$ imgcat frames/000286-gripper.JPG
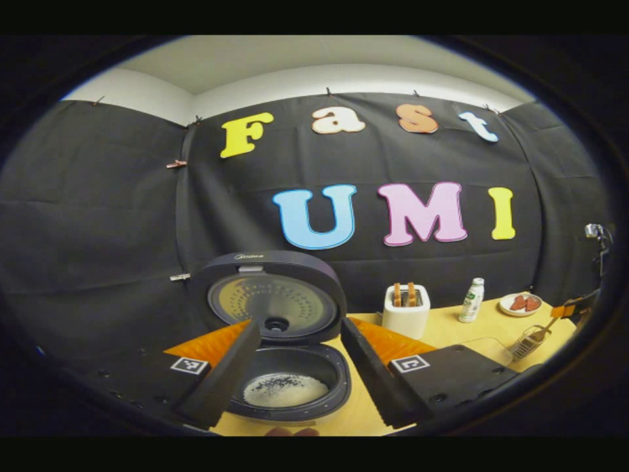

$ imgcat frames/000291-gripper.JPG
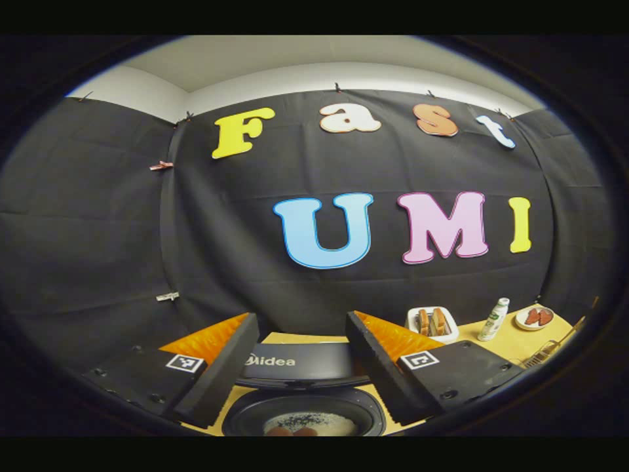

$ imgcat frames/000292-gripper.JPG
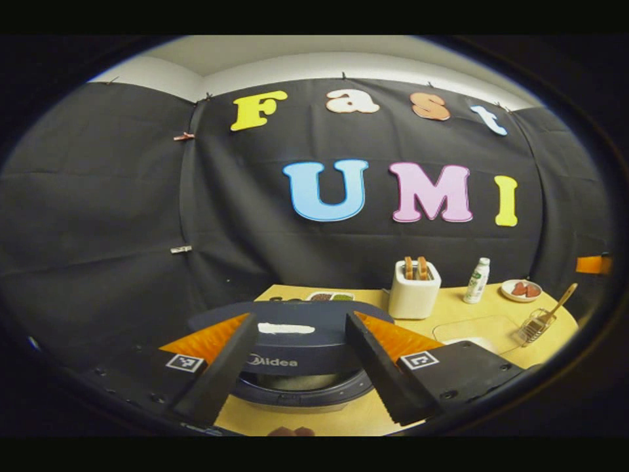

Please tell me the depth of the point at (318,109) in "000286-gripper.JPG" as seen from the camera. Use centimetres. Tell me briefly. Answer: Roughly 76.7 centimeters.
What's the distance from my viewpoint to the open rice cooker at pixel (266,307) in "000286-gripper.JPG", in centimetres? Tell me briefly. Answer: Somewhere near 32.5 centimeters.
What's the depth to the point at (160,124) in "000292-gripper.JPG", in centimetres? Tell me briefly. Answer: About 68.5 centimeters from the camera.
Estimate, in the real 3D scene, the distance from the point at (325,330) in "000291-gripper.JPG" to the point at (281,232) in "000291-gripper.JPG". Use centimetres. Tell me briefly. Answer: Around 42.9 centimeters.
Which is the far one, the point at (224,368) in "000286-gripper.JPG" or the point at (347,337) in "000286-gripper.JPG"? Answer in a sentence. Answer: The point at (347,337) in "000286-gripper.JPG" sits farther back.
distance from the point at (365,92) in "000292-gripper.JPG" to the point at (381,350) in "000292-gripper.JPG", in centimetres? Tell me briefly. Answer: Somewhere around 105.2 centimeters.
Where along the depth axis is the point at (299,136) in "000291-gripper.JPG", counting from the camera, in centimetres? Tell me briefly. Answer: Close to 68.1 centimeters.
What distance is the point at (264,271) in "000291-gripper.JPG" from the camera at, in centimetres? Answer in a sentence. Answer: I'd say 69.8 centimeters.
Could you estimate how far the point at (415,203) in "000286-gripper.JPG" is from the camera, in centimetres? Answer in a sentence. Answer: The camera is 72.1 centimeters from the point at (415,203) in "000286-gripper.JPG".
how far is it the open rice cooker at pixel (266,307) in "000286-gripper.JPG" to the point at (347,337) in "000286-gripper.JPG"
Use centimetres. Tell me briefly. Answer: Looks like 22.8 centimeters.
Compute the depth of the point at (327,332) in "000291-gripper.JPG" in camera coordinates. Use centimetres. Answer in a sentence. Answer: The point at (327,332) in "000291-gripper.JPG" sits about 68.5 centimeters away.
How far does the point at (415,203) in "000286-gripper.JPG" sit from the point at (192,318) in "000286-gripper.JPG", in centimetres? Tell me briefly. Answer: Estimated: 122.3 centimeters.
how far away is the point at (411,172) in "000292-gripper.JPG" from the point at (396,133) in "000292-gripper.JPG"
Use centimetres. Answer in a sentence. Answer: It comes to 20.1 centimeters.
